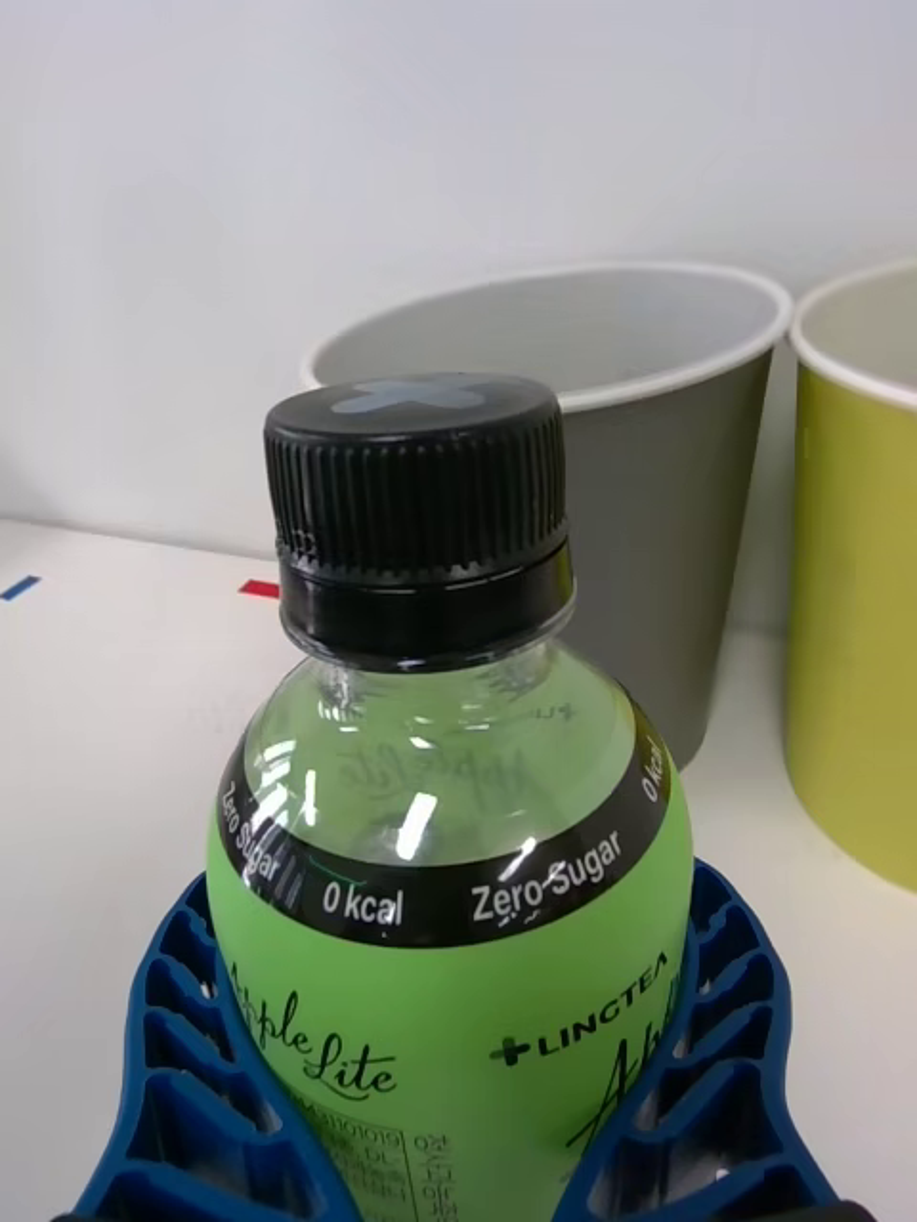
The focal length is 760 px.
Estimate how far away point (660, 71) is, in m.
0.344
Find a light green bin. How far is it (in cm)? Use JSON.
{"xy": [860, 632], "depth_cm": 28.3}
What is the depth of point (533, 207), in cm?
40.2
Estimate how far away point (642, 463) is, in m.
0.267
